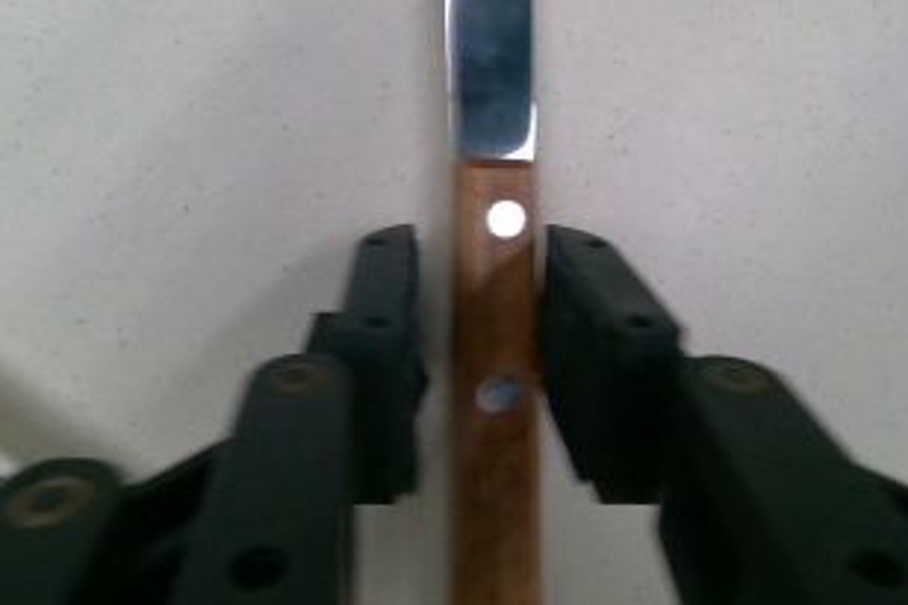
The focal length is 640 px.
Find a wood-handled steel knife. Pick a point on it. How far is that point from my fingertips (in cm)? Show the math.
Where the fingertips would meet: pixel (490, 323), depth ≈ 11.4 cm
Wood-handled steel knife: pixel (493, 473), depth ≈ 9.3 cm
Ahead = object depth - fingertip depth = 9.3 - 11.4 = -2.1 cm
Right of the fingertips ≈ -0.1 cm
Down from the fingertips ≈ 2.1 cm
Total distance = sqrt(ahead^2 + right^2 + down^2) = sqrt((-2.1)^2 + (-0.1)^2 + 2.1^2) = 3.0 cm
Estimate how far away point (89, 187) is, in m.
0.108
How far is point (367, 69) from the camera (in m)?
0.111
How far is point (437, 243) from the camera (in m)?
0.113
